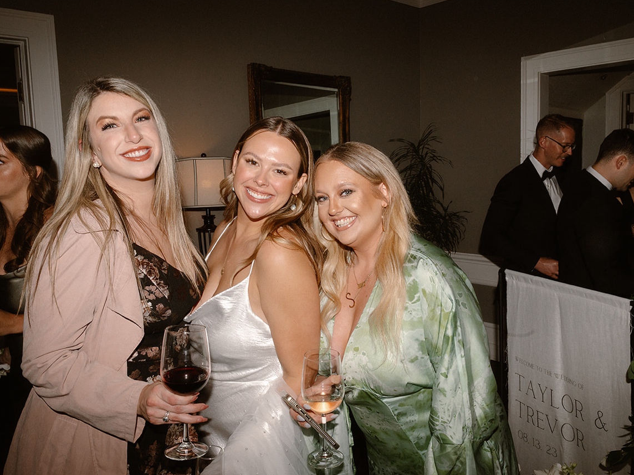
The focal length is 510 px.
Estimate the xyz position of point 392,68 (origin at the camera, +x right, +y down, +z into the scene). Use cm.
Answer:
(81, -179, 546)

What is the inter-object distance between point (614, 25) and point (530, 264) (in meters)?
2.21

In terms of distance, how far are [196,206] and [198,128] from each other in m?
0.80

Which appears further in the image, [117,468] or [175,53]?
[175,53]

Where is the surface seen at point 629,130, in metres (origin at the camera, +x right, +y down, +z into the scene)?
(1.81, -0.62, 2.89)

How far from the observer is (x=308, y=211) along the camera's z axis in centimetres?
190

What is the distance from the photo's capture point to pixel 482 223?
17.4 feet

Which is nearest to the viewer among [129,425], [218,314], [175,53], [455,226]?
[129,425]

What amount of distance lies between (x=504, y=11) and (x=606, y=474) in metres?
4.29

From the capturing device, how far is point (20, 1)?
10.7 feet

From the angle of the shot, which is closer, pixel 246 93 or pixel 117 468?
pixel 117 468

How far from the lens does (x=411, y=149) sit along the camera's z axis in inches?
220

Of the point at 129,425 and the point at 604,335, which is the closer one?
the point at 129,425

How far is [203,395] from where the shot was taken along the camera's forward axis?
5.97ft

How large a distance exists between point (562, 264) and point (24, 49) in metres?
3.51

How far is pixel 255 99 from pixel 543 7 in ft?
8.96

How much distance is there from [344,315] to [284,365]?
0.33m

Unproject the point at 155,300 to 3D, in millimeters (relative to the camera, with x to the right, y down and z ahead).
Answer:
(-485, 190, 1576)

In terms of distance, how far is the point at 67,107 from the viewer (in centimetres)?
343

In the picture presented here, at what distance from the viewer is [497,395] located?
159 cm

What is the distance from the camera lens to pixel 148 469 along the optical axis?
1.53m

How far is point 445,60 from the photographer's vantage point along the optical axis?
5.45 m

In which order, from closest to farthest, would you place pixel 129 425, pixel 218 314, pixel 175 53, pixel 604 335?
pixel 129 425, pixel 218 314, pixel 604 335, pixel 175 53
